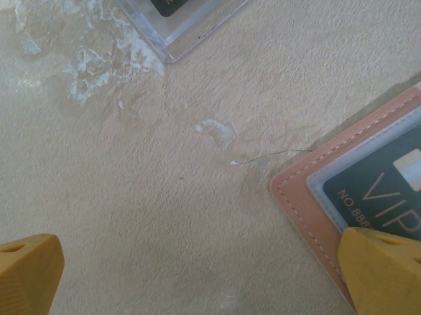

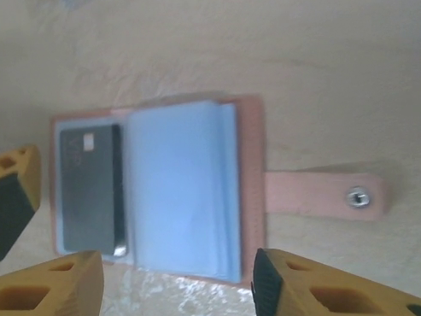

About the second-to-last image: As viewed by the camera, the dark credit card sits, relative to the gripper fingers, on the right.
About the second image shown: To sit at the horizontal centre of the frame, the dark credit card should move right.
